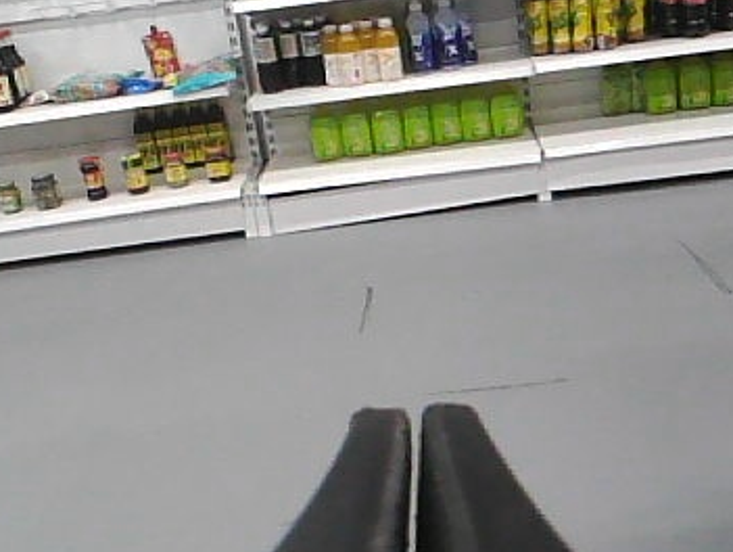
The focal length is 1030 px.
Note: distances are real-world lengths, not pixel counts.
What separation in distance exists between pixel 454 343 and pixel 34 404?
3.043ft

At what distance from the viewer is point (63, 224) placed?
3182 mm

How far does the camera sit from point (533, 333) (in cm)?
228.8

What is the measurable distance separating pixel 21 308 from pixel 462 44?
4.882 ft

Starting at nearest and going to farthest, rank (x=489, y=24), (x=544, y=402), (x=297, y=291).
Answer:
(x=544, y=402)
(x=297, y=291)
(x=489, y=24)

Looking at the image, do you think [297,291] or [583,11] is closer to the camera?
[297,291]

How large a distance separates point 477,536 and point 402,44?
3167 mm

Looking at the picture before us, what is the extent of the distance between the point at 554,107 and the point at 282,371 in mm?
1560

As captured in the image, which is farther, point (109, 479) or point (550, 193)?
point (550, 193)

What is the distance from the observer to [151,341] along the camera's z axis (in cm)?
255.3

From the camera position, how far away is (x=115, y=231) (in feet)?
10.506

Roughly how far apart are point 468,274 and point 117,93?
1.285 m

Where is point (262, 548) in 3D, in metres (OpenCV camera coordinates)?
(-0.168, 0.440, 1.704)

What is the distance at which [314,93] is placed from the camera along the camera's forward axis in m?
3.120

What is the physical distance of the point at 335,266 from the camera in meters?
2.843

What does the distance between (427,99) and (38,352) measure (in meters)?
1.401

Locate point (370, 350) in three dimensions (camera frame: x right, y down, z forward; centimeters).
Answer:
(0.9, 16.7, 232.8)

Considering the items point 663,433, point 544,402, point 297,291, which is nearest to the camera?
point 663,433

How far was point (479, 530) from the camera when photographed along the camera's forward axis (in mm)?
89

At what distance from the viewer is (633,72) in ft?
10.683

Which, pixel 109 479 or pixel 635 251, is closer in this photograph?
pixel 109 479

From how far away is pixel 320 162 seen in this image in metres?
3.314

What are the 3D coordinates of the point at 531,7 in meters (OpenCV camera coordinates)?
(0.500, -0.816, 3.084)
